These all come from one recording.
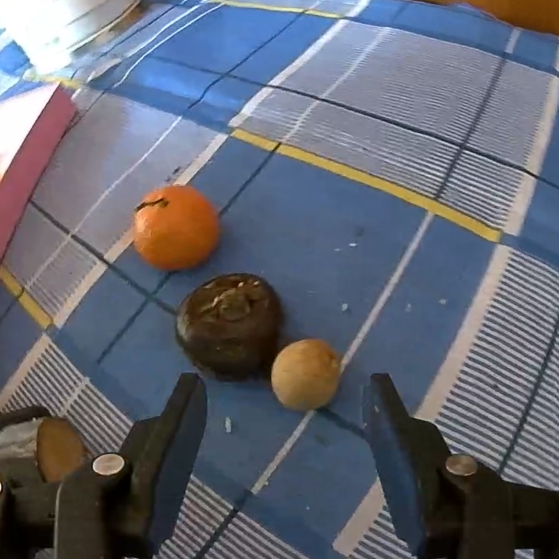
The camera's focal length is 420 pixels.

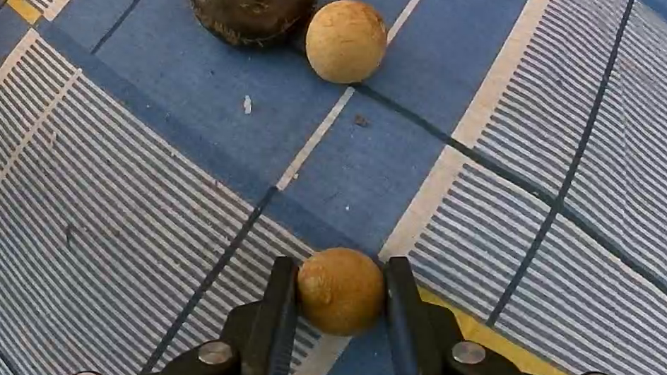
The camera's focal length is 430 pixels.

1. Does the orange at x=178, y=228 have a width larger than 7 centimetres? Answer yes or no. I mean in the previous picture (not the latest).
no
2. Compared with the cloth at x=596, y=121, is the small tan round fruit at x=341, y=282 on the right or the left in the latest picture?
left
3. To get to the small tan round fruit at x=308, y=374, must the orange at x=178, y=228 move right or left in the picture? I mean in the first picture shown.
right
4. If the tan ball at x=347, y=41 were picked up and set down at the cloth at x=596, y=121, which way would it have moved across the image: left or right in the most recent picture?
right
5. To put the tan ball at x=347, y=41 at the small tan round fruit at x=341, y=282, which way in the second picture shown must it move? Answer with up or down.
down
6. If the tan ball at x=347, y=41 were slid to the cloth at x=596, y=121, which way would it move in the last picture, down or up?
down
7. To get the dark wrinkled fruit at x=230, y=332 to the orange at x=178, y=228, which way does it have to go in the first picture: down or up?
up
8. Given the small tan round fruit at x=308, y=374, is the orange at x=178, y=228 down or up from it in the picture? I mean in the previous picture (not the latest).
up
